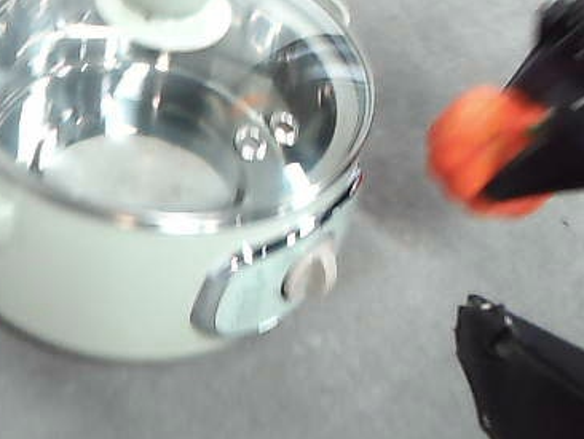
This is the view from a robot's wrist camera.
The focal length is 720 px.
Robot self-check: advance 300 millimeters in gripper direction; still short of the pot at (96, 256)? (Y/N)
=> N.
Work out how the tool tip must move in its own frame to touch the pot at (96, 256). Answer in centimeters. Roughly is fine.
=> Left by 5 centimeters, then down by 7 centimeters, then forward by 17 centimeters.
